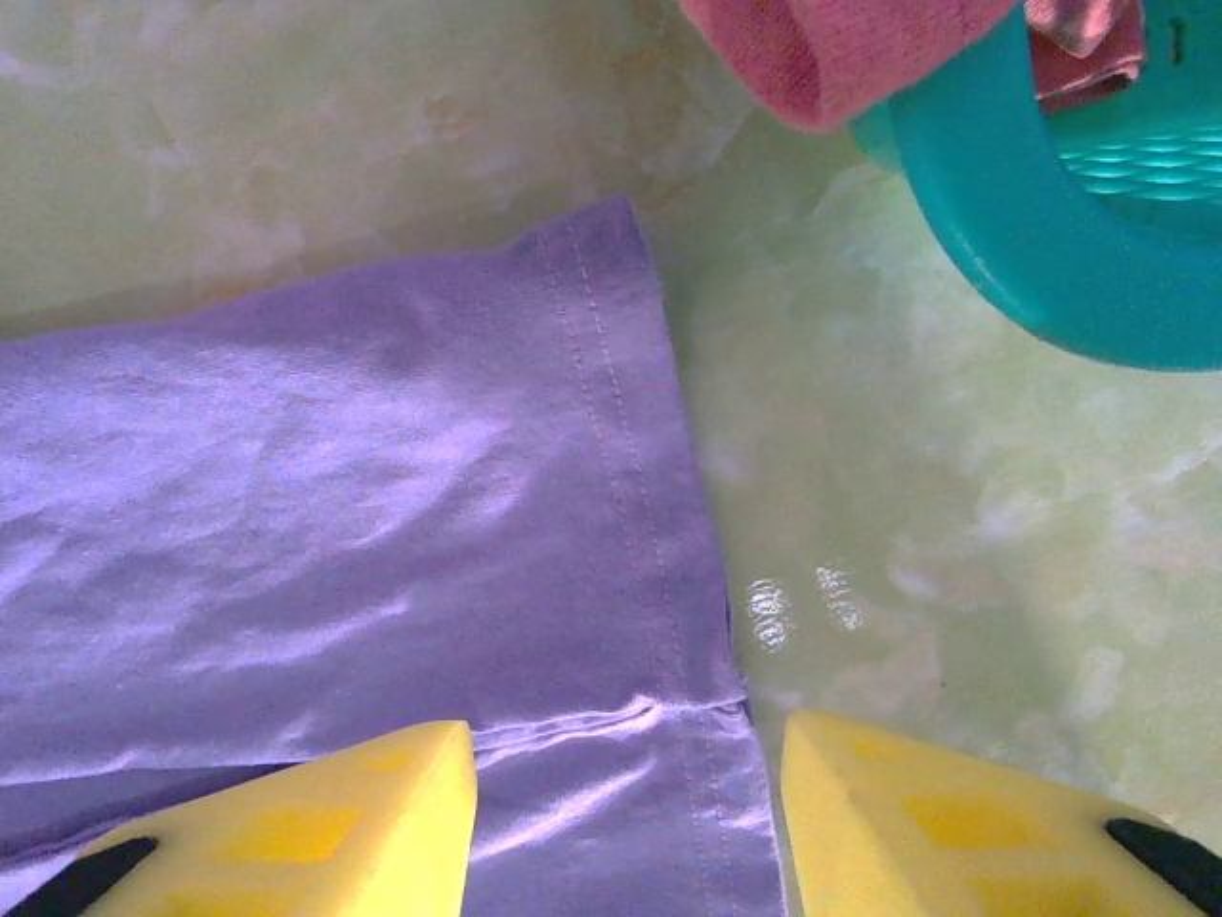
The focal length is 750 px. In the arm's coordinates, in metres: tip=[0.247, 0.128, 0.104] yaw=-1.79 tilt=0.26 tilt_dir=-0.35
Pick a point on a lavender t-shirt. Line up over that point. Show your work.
Lavender t-shirt: pixel (344, 516)
Spot straight below the gripper: (613, 542)
Error right in the picture: about -0.065 m
Error up in the picture: about 0.009 m
Picture right, in the arm's axes = (cos(yaw), sin(yaw)) = (cos(-1.79), sin(-1.79)) = (-0.217, -0.976)
Picture up, in the arm's axes = (-sin(yaw), cos(yaw)) = (0.976, -0.217)
Move = error right * picture right + error up * picture up = -0.065 * (-0.217, -0.976) + 0.009 * (0.976, -0.217) = (0.023, 0.061) m
New position = tip + move = (0.247, 0.128) + (0.023, 0.061) = (0.270, 0.189) m
Length of the move = sqrt(0.023^2 + 0.061^2) = 0.065 m
Lined up before moving (within 0.02 m)? 0.065 >= 0.02, so no
